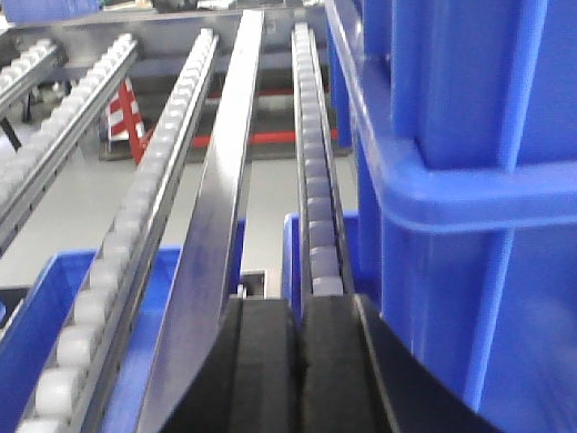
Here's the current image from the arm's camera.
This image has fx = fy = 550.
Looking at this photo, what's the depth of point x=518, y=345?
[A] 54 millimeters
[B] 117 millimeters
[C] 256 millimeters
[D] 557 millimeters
C
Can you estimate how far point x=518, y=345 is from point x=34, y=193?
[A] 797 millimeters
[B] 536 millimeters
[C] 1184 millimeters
B
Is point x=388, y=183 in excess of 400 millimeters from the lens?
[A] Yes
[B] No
B
